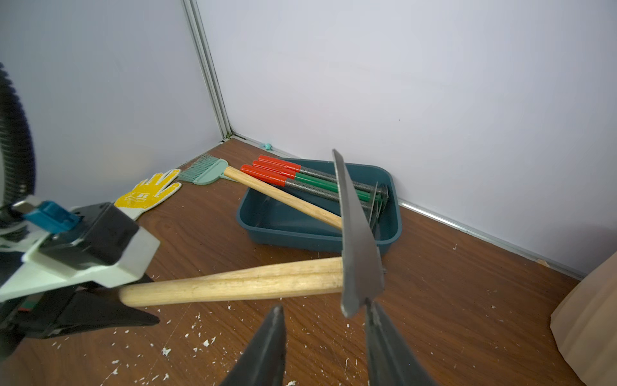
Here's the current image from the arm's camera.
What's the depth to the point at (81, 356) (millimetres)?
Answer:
351 mm
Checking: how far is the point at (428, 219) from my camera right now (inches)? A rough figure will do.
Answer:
22 in
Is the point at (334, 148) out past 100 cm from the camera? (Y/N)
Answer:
N
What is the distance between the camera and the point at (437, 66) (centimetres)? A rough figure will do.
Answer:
41 cm
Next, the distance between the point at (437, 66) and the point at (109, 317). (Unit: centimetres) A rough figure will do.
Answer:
56 cm
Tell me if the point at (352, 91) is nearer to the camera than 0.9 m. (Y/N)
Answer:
Y
